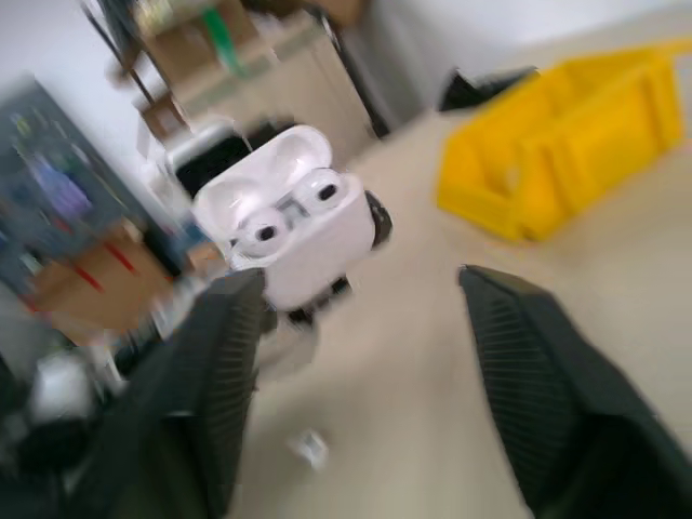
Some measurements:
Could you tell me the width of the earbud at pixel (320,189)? 19 mm
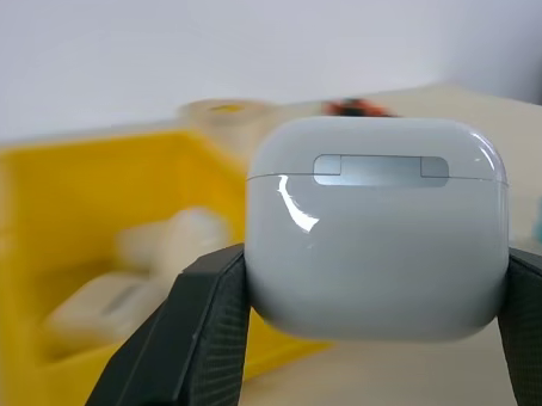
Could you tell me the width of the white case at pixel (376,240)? 51 mm
